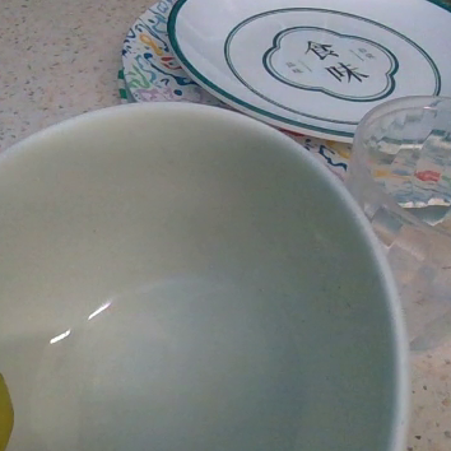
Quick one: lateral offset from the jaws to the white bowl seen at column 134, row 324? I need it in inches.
Left: 1.3 inches
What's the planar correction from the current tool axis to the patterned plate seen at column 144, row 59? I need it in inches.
Left: 2.6 inches, up: 1.0 inches
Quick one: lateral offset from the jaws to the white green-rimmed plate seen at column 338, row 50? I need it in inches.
Right: 2.0 inches
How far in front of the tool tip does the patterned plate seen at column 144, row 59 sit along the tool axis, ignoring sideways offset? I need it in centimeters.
23.0 centimeters
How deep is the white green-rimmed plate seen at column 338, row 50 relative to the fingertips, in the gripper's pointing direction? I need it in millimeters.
266 millimeters
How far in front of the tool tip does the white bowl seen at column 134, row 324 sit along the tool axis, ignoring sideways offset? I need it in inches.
1.5 inches
